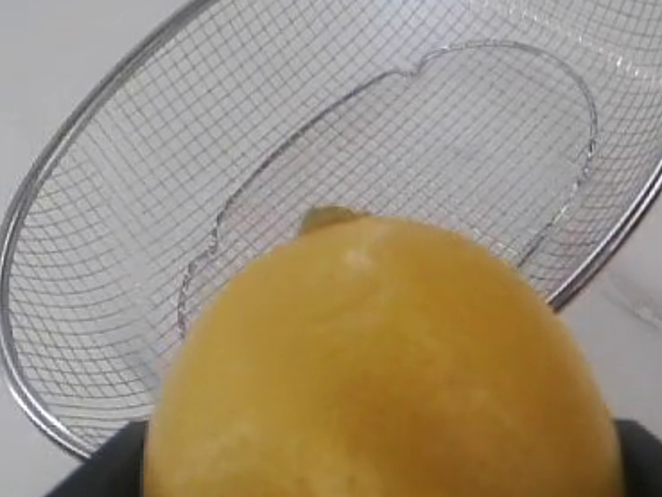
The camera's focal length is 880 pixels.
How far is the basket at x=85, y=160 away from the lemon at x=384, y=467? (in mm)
322mm or so.

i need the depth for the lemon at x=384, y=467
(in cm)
Around 9.0cm.

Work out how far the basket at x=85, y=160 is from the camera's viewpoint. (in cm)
It's about 38.6cm away.

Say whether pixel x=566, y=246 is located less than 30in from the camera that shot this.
yes

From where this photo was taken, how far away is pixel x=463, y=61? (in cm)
Looks like 43.1cm.

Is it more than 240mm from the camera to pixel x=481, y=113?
yes

